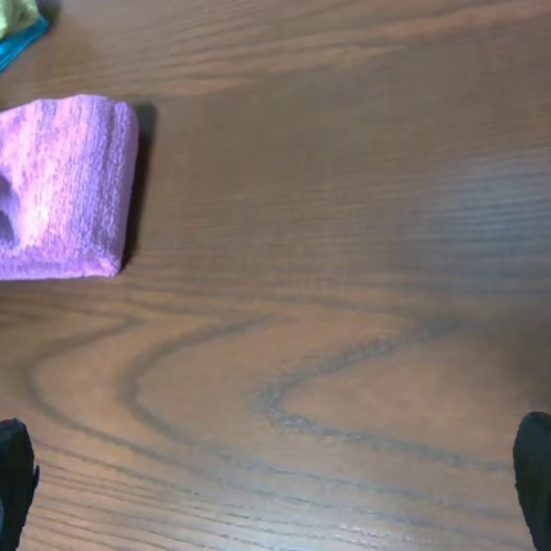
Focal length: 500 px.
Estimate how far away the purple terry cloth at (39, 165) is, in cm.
37.6
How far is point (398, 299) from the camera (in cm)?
25.5
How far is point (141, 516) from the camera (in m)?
0.272
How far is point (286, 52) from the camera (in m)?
0.353
